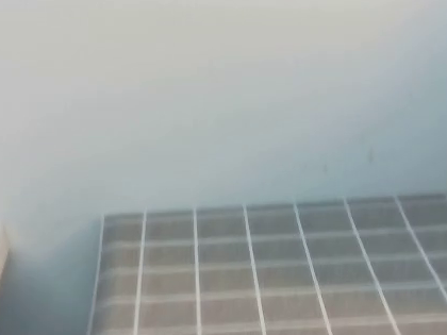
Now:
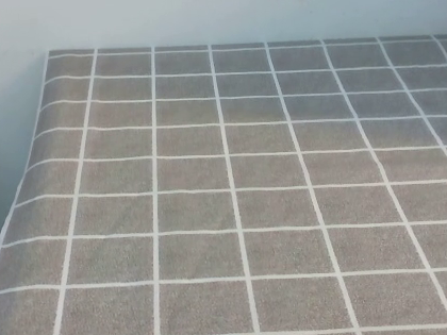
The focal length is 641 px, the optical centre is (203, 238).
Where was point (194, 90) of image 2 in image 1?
[232, 257]
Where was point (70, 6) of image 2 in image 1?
[123, 181]
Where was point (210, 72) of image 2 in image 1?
[246, 237]
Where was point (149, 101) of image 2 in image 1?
[193, 270]
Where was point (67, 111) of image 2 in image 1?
[122, 281]
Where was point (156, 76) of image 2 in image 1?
[199, 242]
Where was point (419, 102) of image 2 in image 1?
[435, 267]
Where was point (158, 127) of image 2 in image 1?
[201, 298]
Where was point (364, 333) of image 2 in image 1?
out of view
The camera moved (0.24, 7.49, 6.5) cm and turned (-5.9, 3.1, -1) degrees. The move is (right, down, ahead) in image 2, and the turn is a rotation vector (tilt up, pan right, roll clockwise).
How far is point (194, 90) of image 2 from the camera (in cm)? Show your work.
In image 1: (232, 257)
Lens distortion: small
With the camera's turn undone = (232, 257) rotated by (5.9, -3.1, 1) degrees = (198, 191)
Disparity in y = 191 - 90 = 101 px
Pixels from centre = 191 - 238 = -47 px
Depth = (focal length × move down - pixels from centre × move ahead) / disparity = (641 × 7.49 - (-47) × 6.5) / 101 = (4801.09 - (-305.5)) / 101 = 5106.59 / 101 = 50.6 cm
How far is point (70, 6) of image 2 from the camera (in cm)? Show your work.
In image 1: (123, 181)
Lens distortion: small
With the camera's turn undone = (123, 181) rotated by (5.9, -3.1, 1) degrees = (88, 111)
Disparity in y = 111 - 6 = 105 px
Pixels from centre = 111 - 238 = -127 px
Depth = (focal length × move down - pixels from centre × move ahead) / disparity = (641 × 7.49 - (-127) × 6.5) / 105 = (4801.09 - (-825.5)) / 105 = 5626.59 / 105 = 53.6 cm
